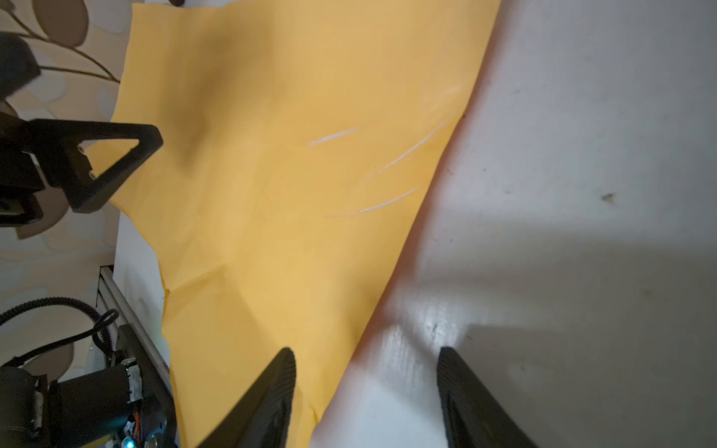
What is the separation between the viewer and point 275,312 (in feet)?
0.522

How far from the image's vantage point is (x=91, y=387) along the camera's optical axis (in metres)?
0.268

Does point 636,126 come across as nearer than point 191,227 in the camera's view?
Yes

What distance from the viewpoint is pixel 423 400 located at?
10.6 centimetres

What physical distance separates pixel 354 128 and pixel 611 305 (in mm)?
118

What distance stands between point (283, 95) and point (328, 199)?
8.1 cm

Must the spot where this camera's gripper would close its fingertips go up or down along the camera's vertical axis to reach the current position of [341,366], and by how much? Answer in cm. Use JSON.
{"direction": "down", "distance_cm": 2.3}

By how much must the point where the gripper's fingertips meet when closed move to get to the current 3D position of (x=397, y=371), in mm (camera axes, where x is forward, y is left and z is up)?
(19, -15, -15)

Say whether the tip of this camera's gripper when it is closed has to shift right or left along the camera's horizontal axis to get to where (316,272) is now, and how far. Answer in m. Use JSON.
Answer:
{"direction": "left", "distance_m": 0.028}

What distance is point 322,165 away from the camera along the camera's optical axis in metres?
0.141

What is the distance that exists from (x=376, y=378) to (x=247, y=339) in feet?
0.315

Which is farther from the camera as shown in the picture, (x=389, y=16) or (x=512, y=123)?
(x=389, y=16)

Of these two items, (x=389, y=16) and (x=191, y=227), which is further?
(x=191, y=227)

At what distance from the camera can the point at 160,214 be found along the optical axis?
0.958 feet

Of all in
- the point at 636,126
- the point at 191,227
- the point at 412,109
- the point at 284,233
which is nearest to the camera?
the point at 636,126

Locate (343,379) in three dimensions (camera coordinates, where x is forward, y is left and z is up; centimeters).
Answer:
(13.0, 1.2, -7.9)

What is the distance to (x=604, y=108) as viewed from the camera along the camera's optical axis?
0.253ft

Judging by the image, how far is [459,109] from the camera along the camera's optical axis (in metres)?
0.101

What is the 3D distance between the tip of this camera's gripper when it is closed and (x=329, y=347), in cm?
4.9

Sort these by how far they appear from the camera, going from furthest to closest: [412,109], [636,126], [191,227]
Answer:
[191,227], [412,109], [636,126]

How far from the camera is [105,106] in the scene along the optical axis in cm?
45.3

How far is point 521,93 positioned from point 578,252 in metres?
0.055

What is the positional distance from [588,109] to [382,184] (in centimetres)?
7.7

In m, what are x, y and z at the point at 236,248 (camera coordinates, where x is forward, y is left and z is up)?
(0.190, 0.099, -0.021)

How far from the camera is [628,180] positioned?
0.242 ft

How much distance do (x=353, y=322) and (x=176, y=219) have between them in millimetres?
240

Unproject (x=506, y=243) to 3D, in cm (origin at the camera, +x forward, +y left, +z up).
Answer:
(9.1, -5.1, -0.9)
